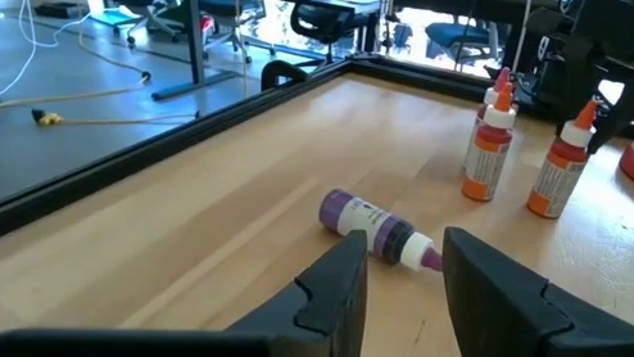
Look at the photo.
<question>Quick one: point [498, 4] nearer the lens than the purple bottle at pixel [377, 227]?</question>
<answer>No</answer>
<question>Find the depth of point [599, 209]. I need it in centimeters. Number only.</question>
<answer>41.4</answer>
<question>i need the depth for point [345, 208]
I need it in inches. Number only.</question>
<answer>13.5</answer>
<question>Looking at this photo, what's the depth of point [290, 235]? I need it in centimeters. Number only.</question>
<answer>35.8</answer>
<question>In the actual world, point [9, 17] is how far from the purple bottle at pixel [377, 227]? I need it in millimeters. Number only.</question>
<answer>5206</answer>
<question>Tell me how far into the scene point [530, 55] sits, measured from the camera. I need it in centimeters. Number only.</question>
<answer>88.9</answer>
